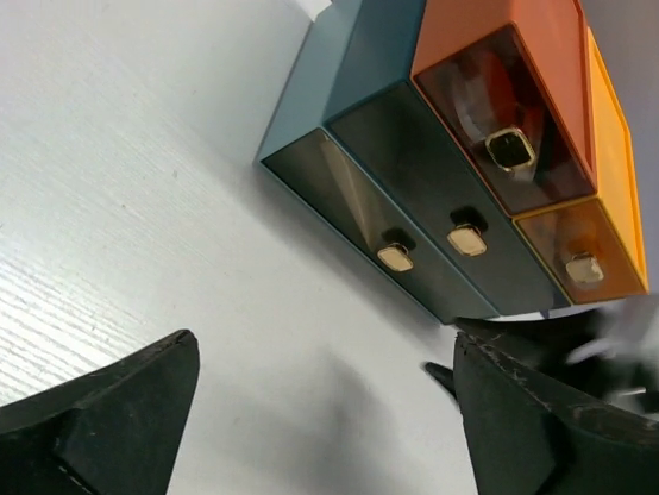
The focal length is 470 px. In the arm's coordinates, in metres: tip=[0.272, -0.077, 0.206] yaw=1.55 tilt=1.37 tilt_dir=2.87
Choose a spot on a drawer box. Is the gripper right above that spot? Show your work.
Drawer box: pixel (499, 64)
Where the gripper would land: (69, 394)
Offset right in the image ≈ 0.123 m
Offset up in the image ≈ 0.197 m
Image right, in the arm's axes = (cos(yaw), sin(yaw)) = (cos(1.55), sin(1.55)) = (0.021, 1.000)
Image up, in the arm's axes = (-sin(yaw), cos(yaw)) = (-1.000, 0.021)
Move = offset right × image right + offset up × image up = 0.123 × (0.021, 1.000) + 0.197 × (-1.000, 0.021) = (-0.194, 0.127) m
Goal = tip + move = (0.272, -0.077) + (-0.194, 0.127) = (0.078, 0.050) m
Distance to move = √((-0.194)² + 0.127²) = 0.232 m
Lined up (within 0.02 m)? 0.232 ≥ 0.02, so no
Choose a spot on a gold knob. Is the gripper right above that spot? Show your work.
Gold knob: pixel (395, 258)
Where the gripper would land: (69, 394)
Offset right in the image ≈ 0.256 m
Offset up in the image ≈ 0.160 m
Image right, in the arm's axes = (cos(yaw), sin(yaw)) = (cos(1.55), sin(1.55)) = (0.021, 1.000)
Image up, in the arm's axes = (-sin(yaw), cos(yaw)) = (-1.000, 0.021)
Move = offset right × image right + offset up × image up = 0.256 × (0.021, 1.000) + 0.160 × (-1.000, 0.021) = (-0.155, 0.259) m
Goal = tip + move = (0.272, -0.077) + (-0.155, 0.259) = (0.117, 0.182) m
Distance to move = √((-0.155)² + 0.259²) = 0.302 m
Lined up (within 0.02 m)? 0.302 ≥ 0.02, so no
